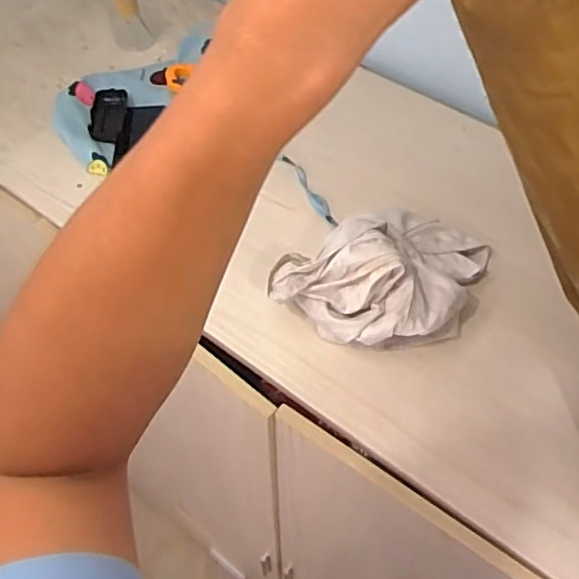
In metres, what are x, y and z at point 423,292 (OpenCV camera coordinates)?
(0.156, 0.003, 0.707)

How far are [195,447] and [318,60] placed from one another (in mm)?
1959

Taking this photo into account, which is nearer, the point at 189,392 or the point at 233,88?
the point at 233,88

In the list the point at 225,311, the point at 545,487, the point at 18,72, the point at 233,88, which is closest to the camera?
the point at 233,88

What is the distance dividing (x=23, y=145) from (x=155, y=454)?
1361 millimetres

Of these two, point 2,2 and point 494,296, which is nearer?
point 494,296

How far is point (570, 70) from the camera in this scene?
24.4 cm

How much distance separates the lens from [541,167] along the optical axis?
0.925ft

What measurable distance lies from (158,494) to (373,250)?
1.690 meters

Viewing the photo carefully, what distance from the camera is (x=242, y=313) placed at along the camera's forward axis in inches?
30.05

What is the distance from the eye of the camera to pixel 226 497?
6.735 ft

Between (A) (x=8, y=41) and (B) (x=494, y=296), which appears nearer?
(B) (x=494, y=296)

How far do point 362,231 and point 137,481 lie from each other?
1.656 m

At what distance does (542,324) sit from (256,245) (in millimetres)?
374

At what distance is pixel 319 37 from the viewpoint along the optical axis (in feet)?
0.566

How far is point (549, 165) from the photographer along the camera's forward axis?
0.914ft

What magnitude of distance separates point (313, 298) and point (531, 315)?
0.910 feet

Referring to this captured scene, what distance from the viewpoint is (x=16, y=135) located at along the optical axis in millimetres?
945

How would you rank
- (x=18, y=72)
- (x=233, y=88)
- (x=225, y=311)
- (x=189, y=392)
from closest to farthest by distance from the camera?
(x=233, y=88), (x=225, y=311), (x=18, y=72), (x=189, y=392)

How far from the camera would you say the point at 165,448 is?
204.6 cm

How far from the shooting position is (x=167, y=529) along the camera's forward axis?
2.157 metres

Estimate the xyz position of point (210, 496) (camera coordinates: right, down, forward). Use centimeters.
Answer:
(-26.9, 70.6, 206.3)

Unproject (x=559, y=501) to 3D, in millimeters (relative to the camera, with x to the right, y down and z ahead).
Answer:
(286, 225, 641)
